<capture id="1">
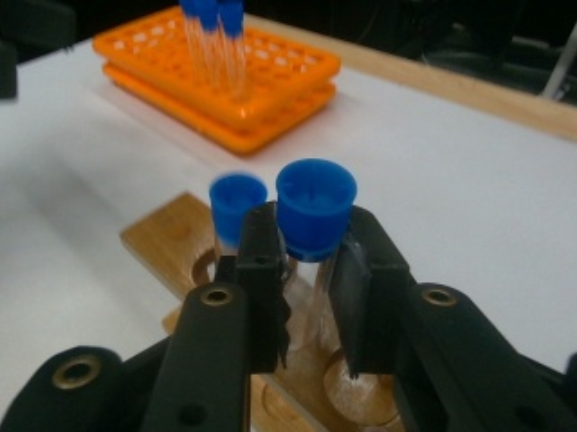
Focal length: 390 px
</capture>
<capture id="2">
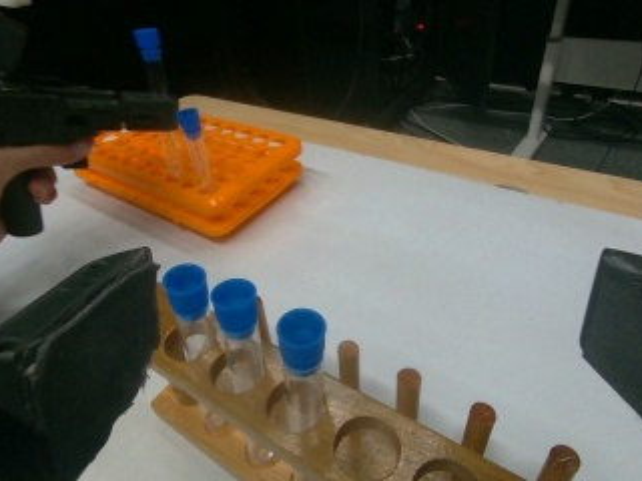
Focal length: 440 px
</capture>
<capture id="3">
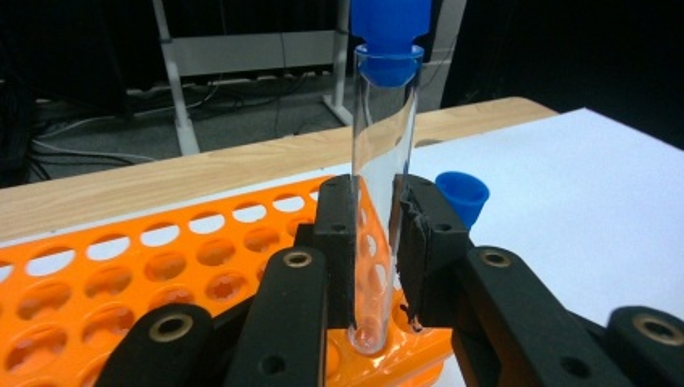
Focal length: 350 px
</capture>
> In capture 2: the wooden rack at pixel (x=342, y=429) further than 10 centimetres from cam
Yes.
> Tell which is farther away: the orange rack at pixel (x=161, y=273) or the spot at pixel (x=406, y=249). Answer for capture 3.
The orange rack at pixel (x=161, y=273).
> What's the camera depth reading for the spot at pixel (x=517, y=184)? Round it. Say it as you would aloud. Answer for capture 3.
Thirty-two centimetres.
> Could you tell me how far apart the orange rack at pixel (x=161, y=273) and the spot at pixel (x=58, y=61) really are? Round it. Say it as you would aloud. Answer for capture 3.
One hundred sixty-seven centimetres.
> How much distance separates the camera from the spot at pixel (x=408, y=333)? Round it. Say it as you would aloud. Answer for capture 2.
Twenty-nine centimetres.
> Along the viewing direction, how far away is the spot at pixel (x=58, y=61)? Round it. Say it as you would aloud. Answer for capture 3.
One hundred thirty-six centimetres.
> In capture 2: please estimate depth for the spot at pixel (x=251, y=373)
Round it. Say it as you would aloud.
Seventeen centimetres.
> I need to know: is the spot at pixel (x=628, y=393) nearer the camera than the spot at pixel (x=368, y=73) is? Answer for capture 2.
Yes.
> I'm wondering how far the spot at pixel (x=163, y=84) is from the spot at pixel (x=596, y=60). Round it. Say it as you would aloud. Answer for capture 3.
One hundred ninety-one centimetres.
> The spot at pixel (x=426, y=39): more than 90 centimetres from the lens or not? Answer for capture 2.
Yes.
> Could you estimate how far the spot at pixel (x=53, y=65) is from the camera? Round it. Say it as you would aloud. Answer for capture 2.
One hundred fourteen centimetres.
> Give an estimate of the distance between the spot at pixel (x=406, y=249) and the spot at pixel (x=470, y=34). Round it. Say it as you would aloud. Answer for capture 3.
One hundred forty-two centimetres.
